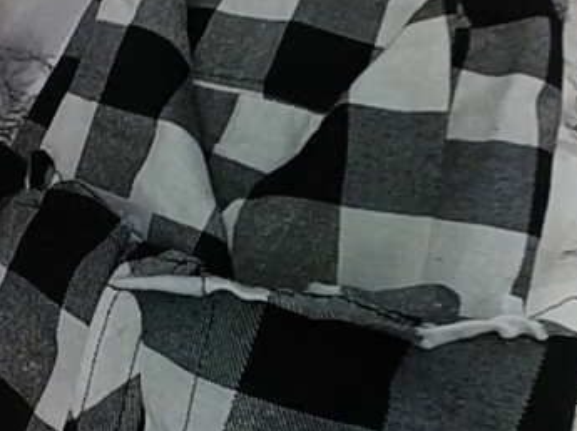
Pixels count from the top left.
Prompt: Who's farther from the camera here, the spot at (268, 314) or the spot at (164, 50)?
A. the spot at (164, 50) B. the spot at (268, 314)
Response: A

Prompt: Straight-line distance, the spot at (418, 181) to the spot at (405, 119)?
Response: 24 mm

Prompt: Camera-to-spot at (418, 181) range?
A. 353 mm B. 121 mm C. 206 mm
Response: C

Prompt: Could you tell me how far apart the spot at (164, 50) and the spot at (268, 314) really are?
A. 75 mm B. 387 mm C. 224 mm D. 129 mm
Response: D

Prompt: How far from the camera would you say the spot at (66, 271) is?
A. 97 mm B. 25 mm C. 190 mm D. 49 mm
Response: C

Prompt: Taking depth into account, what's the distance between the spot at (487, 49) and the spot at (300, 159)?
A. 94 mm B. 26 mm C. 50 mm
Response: A

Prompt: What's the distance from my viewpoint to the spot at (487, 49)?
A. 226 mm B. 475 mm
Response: A

